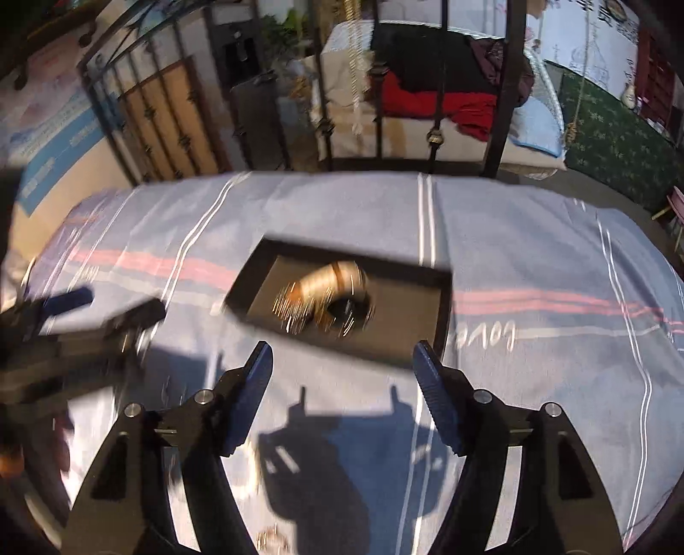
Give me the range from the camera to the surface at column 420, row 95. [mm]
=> It's about 793 millimetres away.
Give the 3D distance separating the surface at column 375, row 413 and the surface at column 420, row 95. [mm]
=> Approximately 1033 millimetres.
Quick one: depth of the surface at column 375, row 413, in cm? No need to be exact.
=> That's 19 centimetres.
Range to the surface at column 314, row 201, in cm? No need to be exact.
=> 34 centimetres or so.
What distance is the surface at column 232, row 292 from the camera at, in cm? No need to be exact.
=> Close to 24 centimetres.
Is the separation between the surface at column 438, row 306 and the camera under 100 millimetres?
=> no
